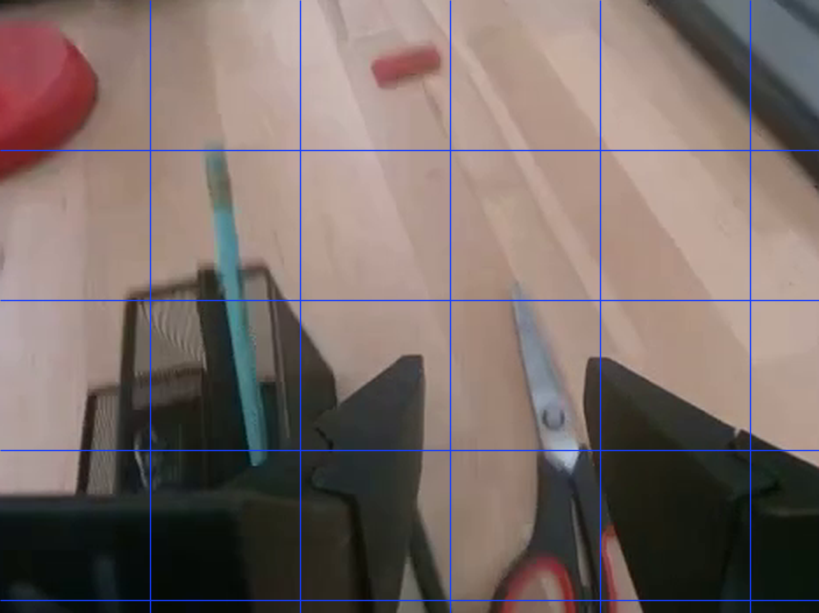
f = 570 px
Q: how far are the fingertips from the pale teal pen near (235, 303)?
The separation between the fingertips and the pale teal pen near (235, 303) measures 12.2 cm.
